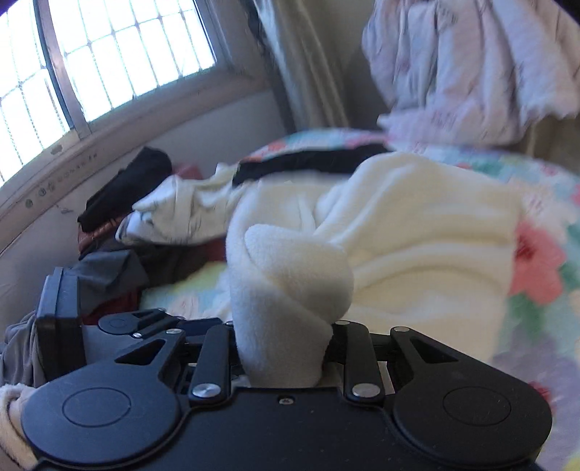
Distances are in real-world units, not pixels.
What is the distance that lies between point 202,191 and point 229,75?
2.900 ft

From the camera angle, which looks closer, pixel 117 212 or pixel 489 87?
pixel 489 87

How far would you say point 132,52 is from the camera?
2.779 ft

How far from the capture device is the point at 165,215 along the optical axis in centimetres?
41.9

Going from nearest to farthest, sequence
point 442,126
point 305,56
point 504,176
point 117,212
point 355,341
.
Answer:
point 355,341, point 504,176, point 442,126, point 117,212, point 305,56

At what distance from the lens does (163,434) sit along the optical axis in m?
0.040

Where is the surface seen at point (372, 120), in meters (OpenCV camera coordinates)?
(0.422, -0.631, 1.145)

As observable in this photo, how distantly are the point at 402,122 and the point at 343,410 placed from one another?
703 millimetres

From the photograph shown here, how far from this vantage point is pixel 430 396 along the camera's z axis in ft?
0.164

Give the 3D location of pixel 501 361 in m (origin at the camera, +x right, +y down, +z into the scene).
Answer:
(0.200, 0.101, 0.174)

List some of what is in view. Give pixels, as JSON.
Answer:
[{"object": "floral bedspread", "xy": [540, 261]}, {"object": "cream fleece garment", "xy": [417, 232]}]

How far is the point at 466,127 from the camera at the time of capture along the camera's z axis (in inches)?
18.13

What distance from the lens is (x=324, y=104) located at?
1.025 meters

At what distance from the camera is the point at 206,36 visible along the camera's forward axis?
2.945 feet

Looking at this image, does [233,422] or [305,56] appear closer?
[233,422]

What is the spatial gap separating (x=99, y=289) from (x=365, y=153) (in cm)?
52.7

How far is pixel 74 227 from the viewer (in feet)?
2.532

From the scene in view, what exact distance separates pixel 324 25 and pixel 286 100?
0.438m
